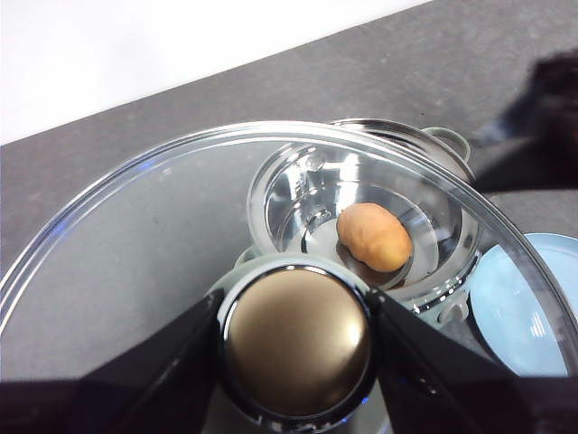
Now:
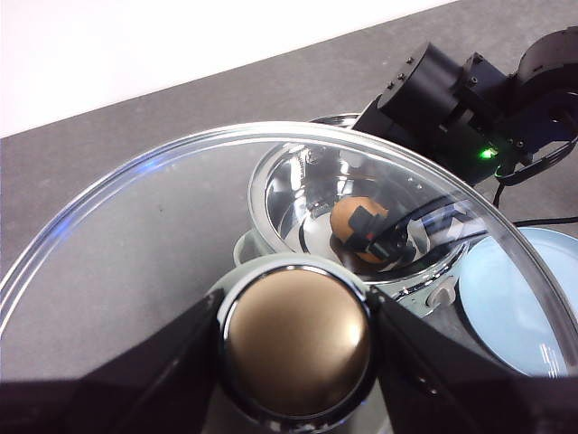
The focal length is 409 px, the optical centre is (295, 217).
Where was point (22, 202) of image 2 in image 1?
[12, 218]
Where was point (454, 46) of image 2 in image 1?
[455, 41]
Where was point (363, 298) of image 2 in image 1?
on the gripper
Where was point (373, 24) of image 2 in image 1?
[370, 20]
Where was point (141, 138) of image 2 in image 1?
[134, 147]
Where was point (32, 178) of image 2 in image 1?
[21, 192]
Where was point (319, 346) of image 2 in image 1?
moved
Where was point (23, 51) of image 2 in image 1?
[8, 59]
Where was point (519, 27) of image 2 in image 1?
[522, 19]
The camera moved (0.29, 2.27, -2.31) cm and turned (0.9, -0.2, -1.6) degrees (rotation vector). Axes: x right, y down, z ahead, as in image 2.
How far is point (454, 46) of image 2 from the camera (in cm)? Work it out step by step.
Match in image 1: (455, 41)
Lens distortion: small
Corrected for the turn = (455, 41) rotated by (-0.9, 0.2, 1.6) degrees = (460, 53)
Parallax in y = 53 − 46 = 7 px, too small to triangulate
Depth by eye ≈ 82.4 cm
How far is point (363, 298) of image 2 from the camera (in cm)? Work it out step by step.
Match in image 1: it moves with the camera, so can't triangulate
Depth by eye ≈ 11.4 cm
